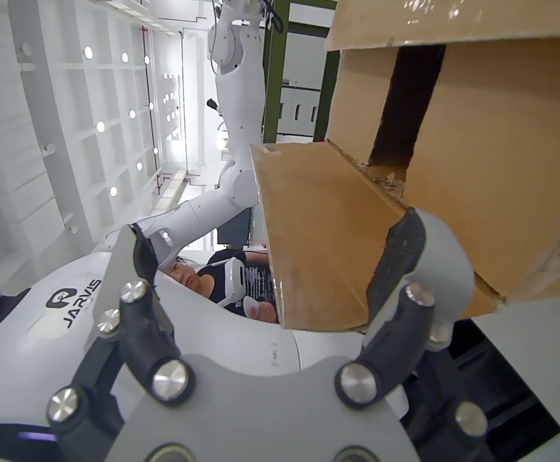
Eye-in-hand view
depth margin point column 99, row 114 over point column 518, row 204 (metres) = 4.81
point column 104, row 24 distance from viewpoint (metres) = 4.64
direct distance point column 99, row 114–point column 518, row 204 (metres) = 6.76
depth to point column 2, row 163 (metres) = 3.32
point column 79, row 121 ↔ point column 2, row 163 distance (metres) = 1.70
